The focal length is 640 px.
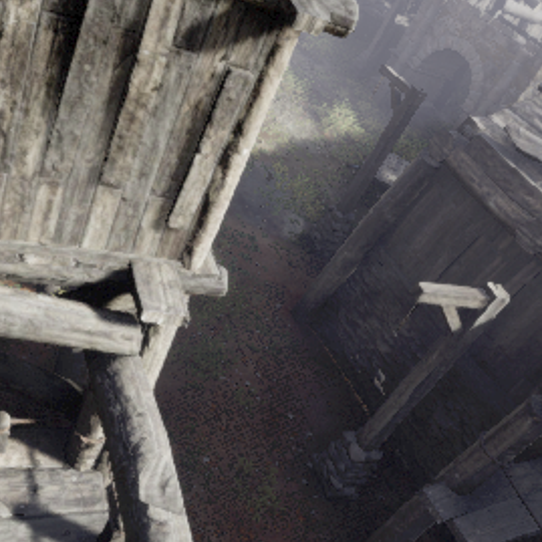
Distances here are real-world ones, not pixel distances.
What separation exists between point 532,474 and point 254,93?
768cm

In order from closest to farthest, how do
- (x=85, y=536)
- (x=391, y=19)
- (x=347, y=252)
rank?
(x=85, y=536) → (x=347, y=252) → (x=391, y=19)

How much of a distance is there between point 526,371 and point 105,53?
884 centimetres

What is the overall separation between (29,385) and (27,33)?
152 inches

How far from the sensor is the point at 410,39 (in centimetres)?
2613

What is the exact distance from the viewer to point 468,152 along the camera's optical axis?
11745 mm

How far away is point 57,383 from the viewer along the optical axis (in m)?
6.94

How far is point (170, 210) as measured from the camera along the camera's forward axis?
18.8 feet

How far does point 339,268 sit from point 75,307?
345 inches

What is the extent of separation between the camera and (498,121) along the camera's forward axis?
1197cm

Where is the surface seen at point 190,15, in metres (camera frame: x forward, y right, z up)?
(4.55, -0.60, 1.87)

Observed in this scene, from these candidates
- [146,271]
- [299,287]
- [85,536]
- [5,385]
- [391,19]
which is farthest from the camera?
[391,19]

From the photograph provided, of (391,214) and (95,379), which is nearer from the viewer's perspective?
(95,379)

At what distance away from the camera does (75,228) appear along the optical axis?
5.48 m

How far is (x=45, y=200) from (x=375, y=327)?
918cm

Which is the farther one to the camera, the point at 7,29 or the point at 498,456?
the point at 498,456

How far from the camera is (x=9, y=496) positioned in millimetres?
6996

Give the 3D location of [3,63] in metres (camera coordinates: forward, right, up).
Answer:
(4.25, -1.87, 1.45)

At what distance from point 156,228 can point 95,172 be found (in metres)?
0.87

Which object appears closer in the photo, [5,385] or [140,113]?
[140,113]

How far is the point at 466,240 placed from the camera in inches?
460

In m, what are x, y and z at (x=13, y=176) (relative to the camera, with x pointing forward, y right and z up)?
(4.88, -2.04, 0.75)

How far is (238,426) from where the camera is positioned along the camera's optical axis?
38.3ft
